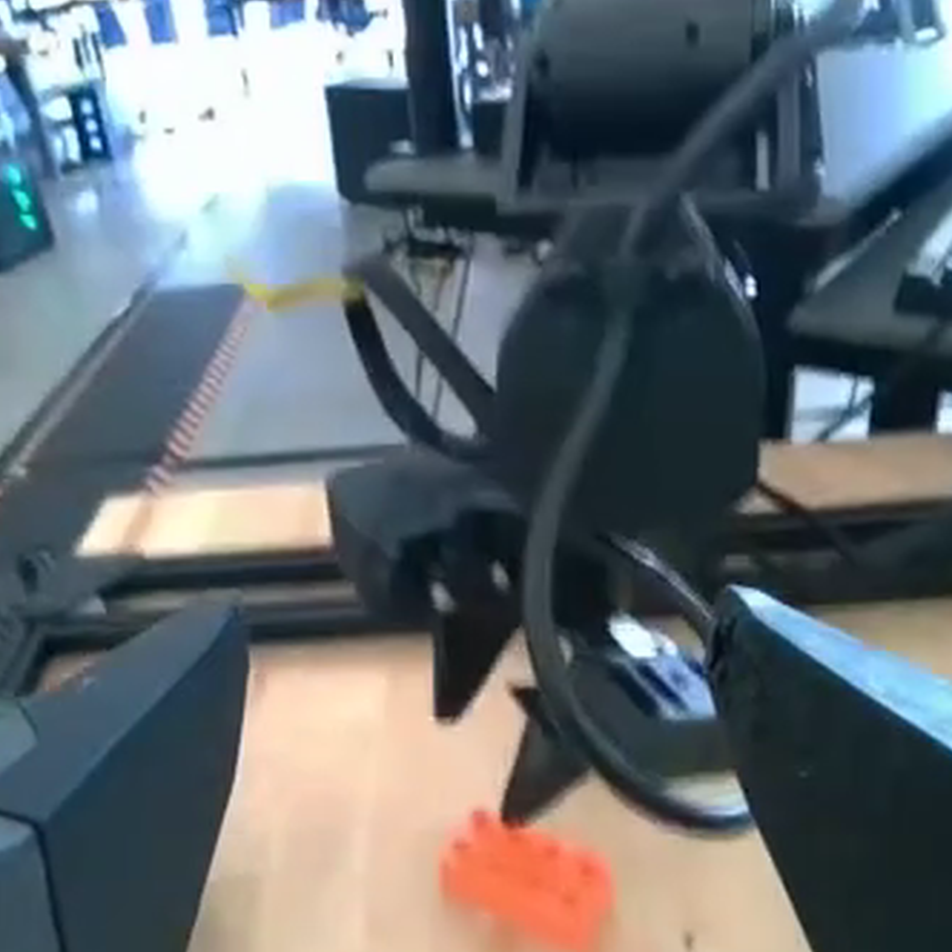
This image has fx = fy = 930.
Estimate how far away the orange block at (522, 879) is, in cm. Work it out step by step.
Actual size ≈ 6.9 cm
Opposite edges: (445, 851), (609, 912)
Size in the image = √((609 - 445)² + (912 - 851)²) = 175 px
Depth = focal length × actual size / size in the image = 930 × 6.9 / 175 = 36.7 cm
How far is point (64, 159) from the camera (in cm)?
510.3
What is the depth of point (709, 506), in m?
0.201
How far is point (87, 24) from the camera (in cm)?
477.5
